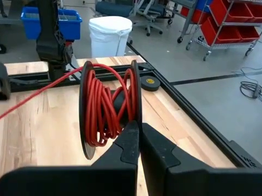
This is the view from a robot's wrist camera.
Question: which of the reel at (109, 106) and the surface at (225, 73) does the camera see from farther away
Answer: surface at (225, 73)

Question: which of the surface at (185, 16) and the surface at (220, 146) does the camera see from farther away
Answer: surface at (185, 16)

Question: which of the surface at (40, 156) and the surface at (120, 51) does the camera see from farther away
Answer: surface at (120, 51)

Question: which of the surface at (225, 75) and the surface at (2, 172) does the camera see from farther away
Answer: surface at (225, 75)

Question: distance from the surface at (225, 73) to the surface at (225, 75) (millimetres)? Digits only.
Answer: 87

